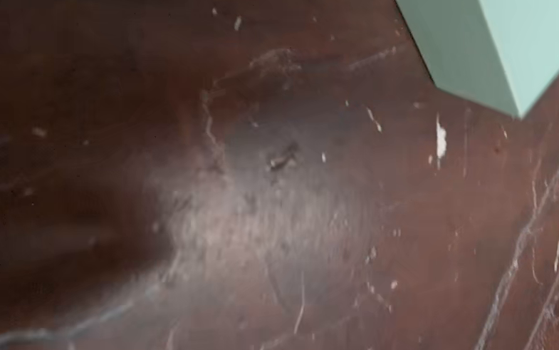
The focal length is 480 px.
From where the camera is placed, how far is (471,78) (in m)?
0.121

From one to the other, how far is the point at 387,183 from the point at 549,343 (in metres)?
0.152

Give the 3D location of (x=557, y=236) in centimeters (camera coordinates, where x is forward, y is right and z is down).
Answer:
(20.2, 12.7, 2.8)

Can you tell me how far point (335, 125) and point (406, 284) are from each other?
0.215ft

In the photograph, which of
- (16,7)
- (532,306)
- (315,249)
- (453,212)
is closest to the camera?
(16,7)

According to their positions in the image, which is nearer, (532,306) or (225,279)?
(225,279)

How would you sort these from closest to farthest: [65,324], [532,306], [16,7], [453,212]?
[16,7] → [65,324] → [453,212] → [532,306]

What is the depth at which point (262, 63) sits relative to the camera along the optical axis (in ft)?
0.392

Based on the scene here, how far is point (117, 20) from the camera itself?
10.6cm

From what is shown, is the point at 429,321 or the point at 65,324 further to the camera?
the point at 429,321

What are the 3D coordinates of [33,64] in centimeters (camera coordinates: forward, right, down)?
(10.4, -4.4, -2.0)

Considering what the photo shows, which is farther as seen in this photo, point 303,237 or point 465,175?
point 465,175

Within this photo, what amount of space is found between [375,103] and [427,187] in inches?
1.48

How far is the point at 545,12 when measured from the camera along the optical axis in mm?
106

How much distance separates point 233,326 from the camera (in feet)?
0.467

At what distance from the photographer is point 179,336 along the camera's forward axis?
13.7 centimetres

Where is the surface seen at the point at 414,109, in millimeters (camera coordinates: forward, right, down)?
(143, 42, -19)

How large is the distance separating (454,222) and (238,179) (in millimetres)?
84

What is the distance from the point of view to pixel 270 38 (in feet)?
0.388

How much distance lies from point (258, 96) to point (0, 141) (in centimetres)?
4.9

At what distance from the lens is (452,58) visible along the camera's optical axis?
0.122 meters

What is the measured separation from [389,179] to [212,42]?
2.62 inches

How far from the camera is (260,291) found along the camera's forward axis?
14.2 centimetres
